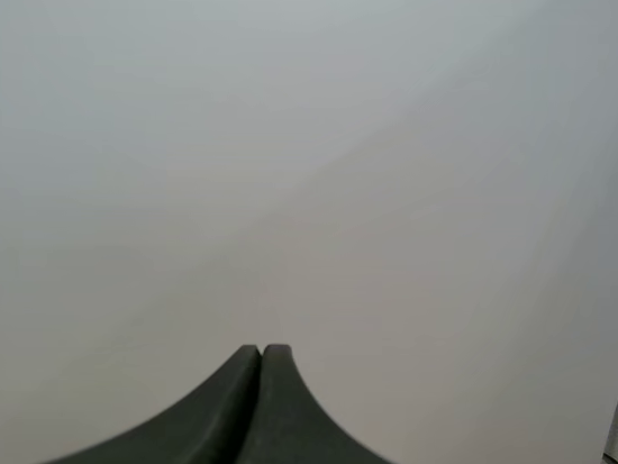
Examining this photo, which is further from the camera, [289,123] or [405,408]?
[405,408]

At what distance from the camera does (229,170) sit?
0.349 metres

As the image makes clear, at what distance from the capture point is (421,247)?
0.385m

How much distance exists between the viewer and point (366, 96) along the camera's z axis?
34.0cm

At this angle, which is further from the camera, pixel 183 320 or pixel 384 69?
pixel 183 320

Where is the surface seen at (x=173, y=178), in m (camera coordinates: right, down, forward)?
(-0.107, -0.043, 0.347)

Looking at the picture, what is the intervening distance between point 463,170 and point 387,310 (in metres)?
0.142

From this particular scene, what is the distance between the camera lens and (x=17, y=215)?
0.346 meters

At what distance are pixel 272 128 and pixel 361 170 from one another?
0.079 meters

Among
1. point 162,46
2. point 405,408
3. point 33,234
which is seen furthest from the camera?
point 405,408

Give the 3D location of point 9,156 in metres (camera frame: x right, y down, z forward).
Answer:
(-0.228, -0.057, 0.332)

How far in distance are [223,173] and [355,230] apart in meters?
0.120

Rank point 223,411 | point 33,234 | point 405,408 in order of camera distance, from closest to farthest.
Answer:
point 223,411
point 33,234
point 405,408

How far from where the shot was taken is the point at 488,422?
45.5 cm

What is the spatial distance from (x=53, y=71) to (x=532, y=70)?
14.25 inches

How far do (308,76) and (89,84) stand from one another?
16.1 cm

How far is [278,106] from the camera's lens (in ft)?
1.107

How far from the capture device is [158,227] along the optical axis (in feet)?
1.177

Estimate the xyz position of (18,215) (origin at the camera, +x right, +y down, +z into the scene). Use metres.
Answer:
(-0.231, -0.013, 0.346)

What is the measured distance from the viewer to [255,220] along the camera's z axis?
0.364m

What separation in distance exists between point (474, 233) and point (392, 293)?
9.1 centimetres

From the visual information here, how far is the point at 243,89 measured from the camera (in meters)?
0.332

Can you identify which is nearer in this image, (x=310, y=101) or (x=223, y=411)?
(x=223, y=411)
